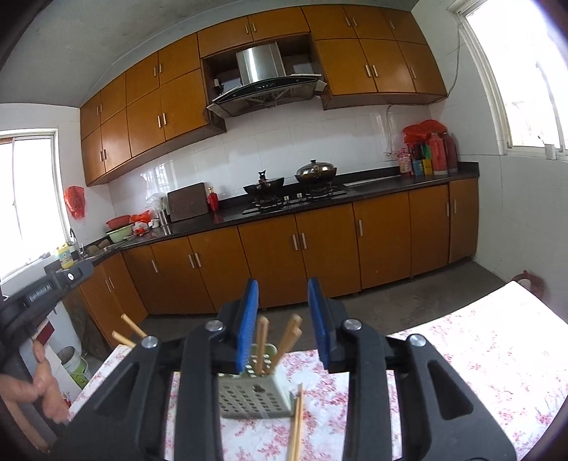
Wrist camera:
Which one is deeper in the image, the perforated utensil holder seen at (253, 397) or pixel (394, 160)? Answer in a sentence.
It would be pixel (394, 160).

How far away does pixel (155, 98) sit from the point where this was shot, in feet? Tell me briefly.
Depth: 4 feet.

Depth estimate for pixel (209, 235), please. [feet] Answer in a sentence.
I'd say 5 feet.

Can you tell how far pixel (188, 94) is from the camera, in feet? Tell me briefly.
Roughly 4 feet.

